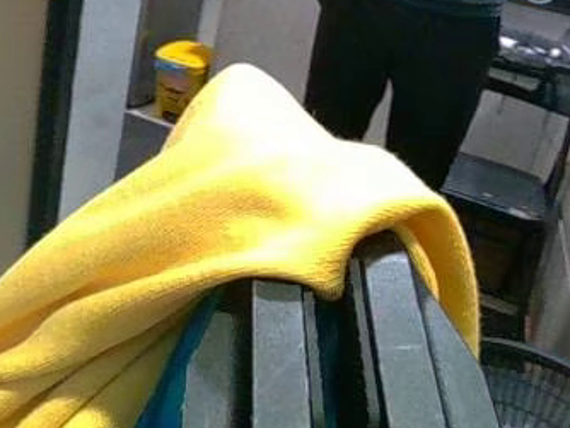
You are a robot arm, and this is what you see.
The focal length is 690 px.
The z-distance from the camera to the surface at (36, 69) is 41.8 inches.
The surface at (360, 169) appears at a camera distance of 3.8 inches.
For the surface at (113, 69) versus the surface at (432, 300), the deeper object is the surface at (113, 69).
